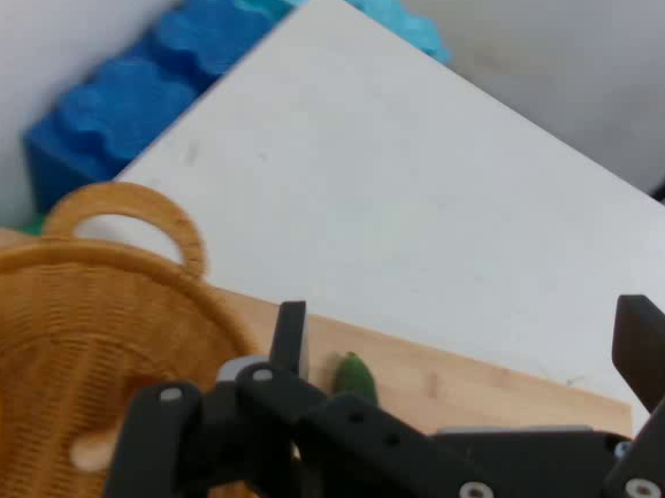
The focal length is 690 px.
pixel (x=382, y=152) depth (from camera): 0.689 meters.
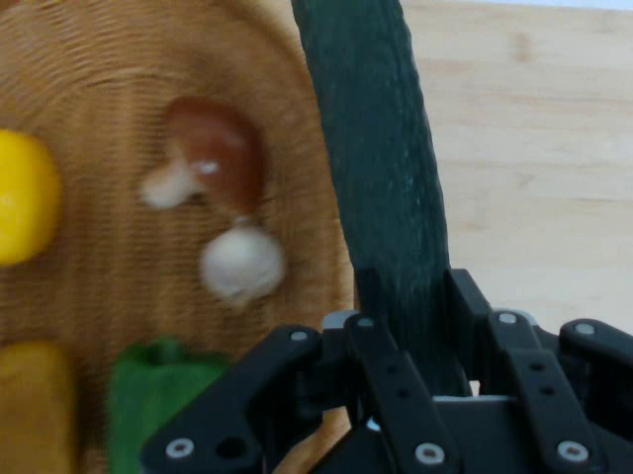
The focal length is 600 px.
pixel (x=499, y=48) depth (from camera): 0.423 meters.
